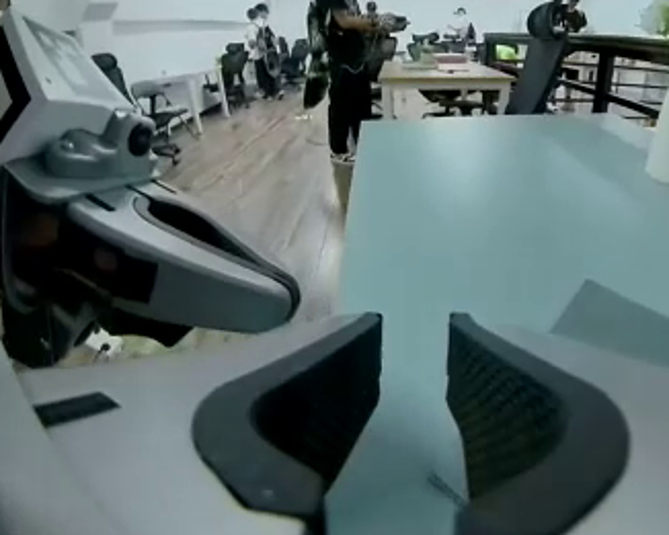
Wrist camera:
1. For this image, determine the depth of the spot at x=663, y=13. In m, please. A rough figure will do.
0.17 m
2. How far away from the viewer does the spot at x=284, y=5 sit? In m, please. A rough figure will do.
4.46 m
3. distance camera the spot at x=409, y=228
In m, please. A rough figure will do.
0.37 m
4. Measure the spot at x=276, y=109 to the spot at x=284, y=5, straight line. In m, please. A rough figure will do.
2.38 m
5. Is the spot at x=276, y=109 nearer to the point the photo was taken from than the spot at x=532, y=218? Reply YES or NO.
NO
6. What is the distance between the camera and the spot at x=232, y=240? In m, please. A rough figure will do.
0.17 m
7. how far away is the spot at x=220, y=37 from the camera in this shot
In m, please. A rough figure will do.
4.01 m
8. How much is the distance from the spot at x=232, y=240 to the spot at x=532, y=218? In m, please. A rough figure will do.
0.35 m
